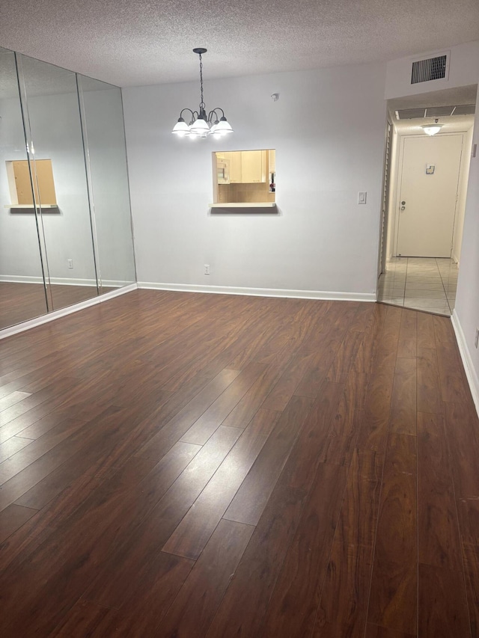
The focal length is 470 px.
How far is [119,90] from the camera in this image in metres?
6.04

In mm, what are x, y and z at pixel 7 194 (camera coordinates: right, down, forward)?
(-2217, -1197, 4469)

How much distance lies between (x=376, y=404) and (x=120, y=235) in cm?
446

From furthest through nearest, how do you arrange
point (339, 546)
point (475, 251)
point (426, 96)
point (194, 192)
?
point (194, 192), point (426, 96), point (475, 251), point (339, 546)

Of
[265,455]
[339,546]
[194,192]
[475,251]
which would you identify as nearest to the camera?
[339,546]

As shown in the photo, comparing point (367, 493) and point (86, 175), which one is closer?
point (367, 493)

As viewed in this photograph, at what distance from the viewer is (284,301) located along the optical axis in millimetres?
5844

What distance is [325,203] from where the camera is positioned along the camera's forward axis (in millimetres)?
5625

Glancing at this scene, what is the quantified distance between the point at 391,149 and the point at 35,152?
547 centimetres

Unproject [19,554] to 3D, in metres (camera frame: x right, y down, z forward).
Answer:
(-0.83, 0.89, 1.75)

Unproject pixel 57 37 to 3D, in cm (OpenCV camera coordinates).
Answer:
(-157, -242, 401)

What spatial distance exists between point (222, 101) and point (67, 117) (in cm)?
183

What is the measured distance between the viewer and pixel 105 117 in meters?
5.82

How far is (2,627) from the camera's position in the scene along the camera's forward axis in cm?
146

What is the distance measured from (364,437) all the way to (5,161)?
4.06 meters

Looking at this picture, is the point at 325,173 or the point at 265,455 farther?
the point at 325,173

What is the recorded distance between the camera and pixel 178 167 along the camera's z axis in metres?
6.10

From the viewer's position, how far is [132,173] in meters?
6.35

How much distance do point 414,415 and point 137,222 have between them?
15.9 ft

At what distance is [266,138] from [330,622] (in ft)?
17.2

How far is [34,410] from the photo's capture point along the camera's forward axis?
116 inches

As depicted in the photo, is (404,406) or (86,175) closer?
(404,406)

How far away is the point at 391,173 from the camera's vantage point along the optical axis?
827 cm
